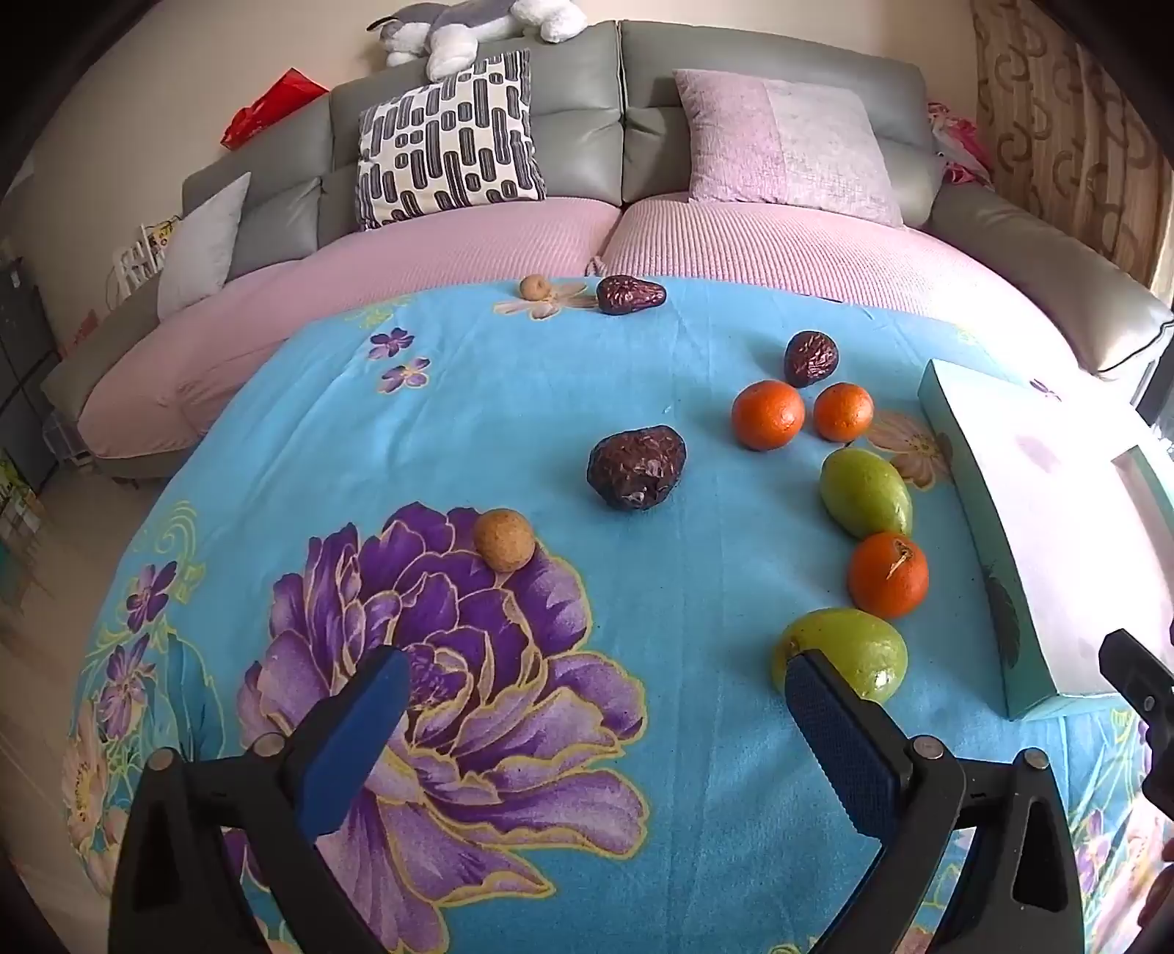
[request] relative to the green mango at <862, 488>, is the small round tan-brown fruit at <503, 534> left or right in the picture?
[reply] Left
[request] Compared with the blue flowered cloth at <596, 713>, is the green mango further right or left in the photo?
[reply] Right
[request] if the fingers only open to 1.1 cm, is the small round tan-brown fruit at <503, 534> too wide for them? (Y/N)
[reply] Y
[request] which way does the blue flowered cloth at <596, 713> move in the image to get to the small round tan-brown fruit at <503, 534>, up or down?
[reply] Up
